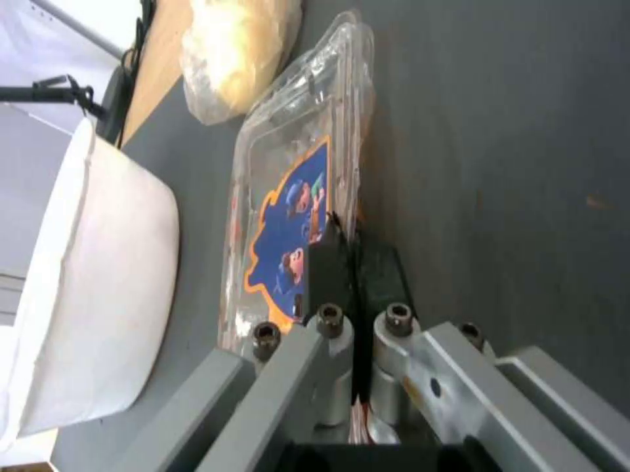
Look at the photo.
(1) How much farther from the camera is the spot at pixel (277, 140) than the spot at pixel (483, 412), in inches?
Solution: By about 6 inches.
(2) Tell which is farther away: the spot at pixel (471, 191) or the spot at pixel (220, 279).
Solution: The spot at pixel (220, 279) is deeper.
(3) Please compute the straight-line distance between the spot at pixel (342, 208) and the spot at pixel (220, 279). Measure in inches.
Solution: 5 inches
(4) What's the depth of the spot at pixel (342, 208) in this frame, in inches?
Solution: Somewhere near 6 inches.
(5) is the camera less than 6 inches away from the spot at pixel (293, 87)
Solution: Nope.
(6) Along the viewing direction, how far away is the spot at pixel (363, 85), in inches?
Solution: 7 inches, roughly.
